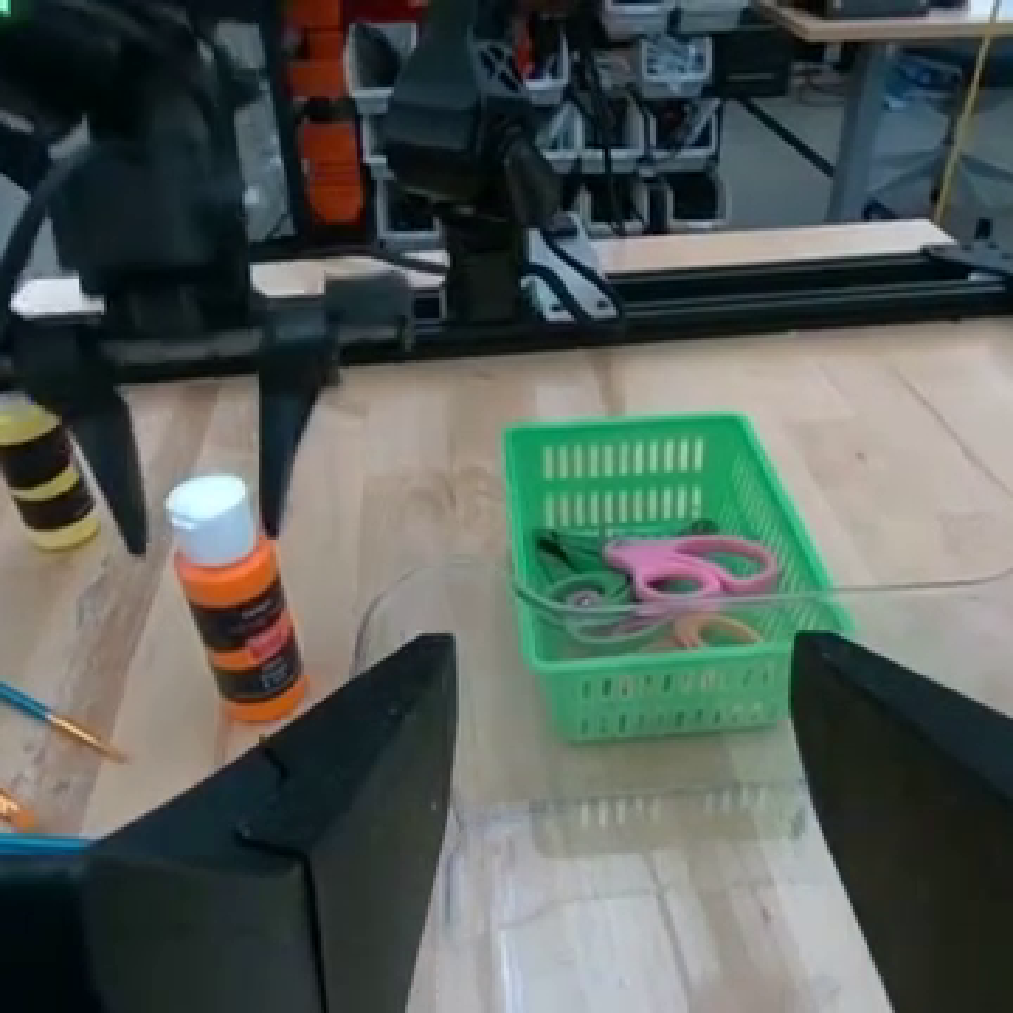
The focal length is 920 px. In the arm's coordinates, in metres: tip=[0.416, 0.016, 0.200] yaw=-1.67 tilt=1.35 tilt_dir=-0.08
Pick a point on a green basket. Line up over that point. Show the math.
Green basket: pixel (654, 575)
Spot straight below the gripper: below the image
Error right in the image ≈ 0.028 m
Error up in the image ≈ 0.213 m
Image right, in the arm's axes = (cos(yaw), sin(yaw)) = (cos(-1.67), sin(-1.67)) = (-0.099, -0.995)
Image up, in the arm's axes = (-sin(yaw), cos(yaw)) = (0.995, -0.099)
Move = error right × image right + error up × image up = 0.028 × (-0.099, -0.995) + 0.213 × (0.995, -0.099) = (0.209, -0.049) m
Target = tip + move = (0.416, 0.016) + (0.209, -0.049) = (0.625, -0.033) m
Distance to move = √(0.209² + (-0.049)²) = 0.215 m
Lined up before moving (within 0.02 m)? 0.215 ≥ 0.02, so no
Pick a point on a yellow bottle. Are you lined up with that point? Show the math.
Yellow bottle: pixel (43, 462)
Spot straight below the gripper: below the image
Error right in the image ≈ -0.247 m
Error up in the image ≈ 0.281 m
Image right, in the arm's axes = (cos(yaw), sin(yaw)) = (cos(-1.67), sin(-1.67)) = (-0.099, -0.995)
Image up, in the arm's axes = (-sin(yaw), cos(yaw)) = (0.995, -0.099)
Move = error right × image right + error up × image up = -0.247 × (-0.099, -0.995) + 0.281 × (0.995, -0.099) = (0.304, 0.218) m
Target = tip + move = (0.416, 0.016) + (0.304, 0.218) = (0.720, 0.234) m
Distance to move = √(0.304² + 0.218²) = 0.374 m
Lined up (within 0.02 m)? 0.374 ≥ 0.02, so no
